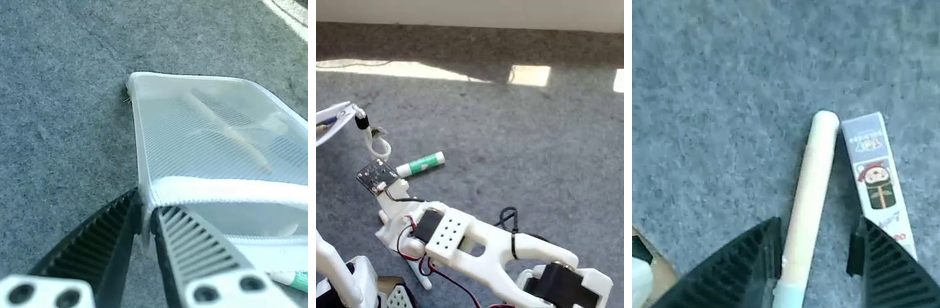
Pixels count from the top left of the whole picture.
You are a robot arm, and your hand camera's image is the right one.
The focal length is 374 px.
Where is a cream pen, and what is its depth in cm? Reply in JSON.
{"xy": [801, 197], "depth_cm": 15.7}
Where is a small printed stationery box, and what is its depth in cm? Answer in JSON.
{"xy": [876, 176], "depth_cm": 14.6}
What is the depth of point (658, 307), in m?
0.085
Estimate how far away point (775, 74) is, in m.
0.171
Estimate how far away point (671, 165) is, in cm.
17.6
